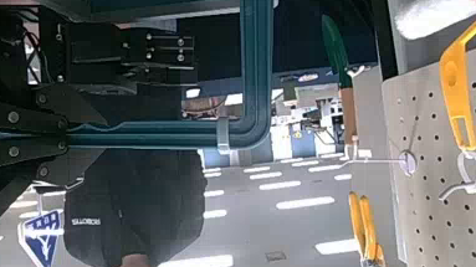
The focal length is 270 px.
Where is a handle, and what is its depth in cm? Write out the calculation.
Pixel: (454, 61)
Edges: (458, 144), (459, 37)
Size in pixels = sqrt((459 - 458)^2 + (144 - 37)^2) = 107 px
Actual size ≈ 9.4 cm
Distance = focal length * actual size / size in pixels = 270 * 9.4 / 107 = 23.7 cm
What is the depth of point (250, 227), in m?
3.835
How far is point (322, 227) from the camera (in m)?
3.679
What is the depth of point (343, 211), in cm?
396.7
